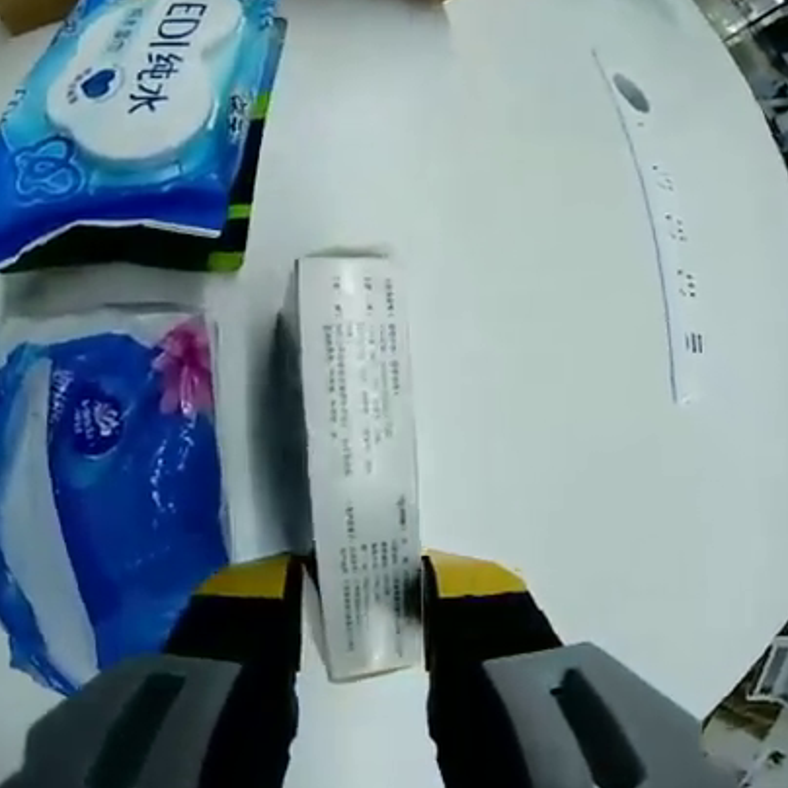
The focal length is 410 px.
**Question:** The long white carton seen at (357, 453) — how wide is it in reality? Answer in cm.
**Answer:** 2.7

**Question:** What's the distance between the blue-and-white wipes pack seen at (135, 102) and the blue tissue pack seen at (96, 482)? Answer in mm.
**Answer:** 129

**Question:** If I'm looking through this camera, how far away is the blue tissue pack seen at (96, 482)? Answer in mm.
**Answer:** 88

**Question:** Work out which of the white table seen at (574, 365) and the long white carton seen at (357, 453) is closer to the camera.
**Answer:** long white carton

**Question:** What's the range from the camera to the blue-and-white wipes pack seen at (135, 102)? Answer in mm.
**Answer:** 108

